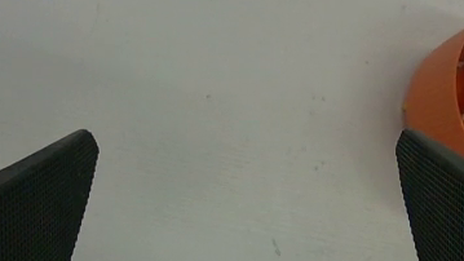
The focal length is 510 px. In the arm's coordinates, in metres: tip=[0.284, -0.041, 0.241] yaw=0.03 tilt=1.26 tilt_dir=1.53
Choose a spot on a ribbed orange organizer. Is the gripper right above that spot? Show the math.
Ribbed orange organizer: pixel (431, 105)
Going straight down, the gripper lands at: (178, 243)
Error right in the picture: about 0.172 m
Error up in the picture: about 0.095 m
Picture right, in the arm's axes = (cos(yaw), sin(yaw)) = (cos(0.03), sin(0.03)) = (1.000, 0.030)
Picture up, in the arm's axes = (-sin(yaw), cos(yaw)) = (-0.030, 1.000)
Move = error right * picture right + error up * picture up = 0.172 * (1.000, 0.030) + 0.095 * (-0.030, 1.000) = (0.169, 0.100) m
Target = tip + move = (0.284, -0.041) + (0.169, 0.100) = (0.453, 0.059) m
Distance to move = sqrt(0.169^2 + 0.100^2) = 0.196 m
Lined up (within 0.02 m)? 0.196 >= 0.02, so no
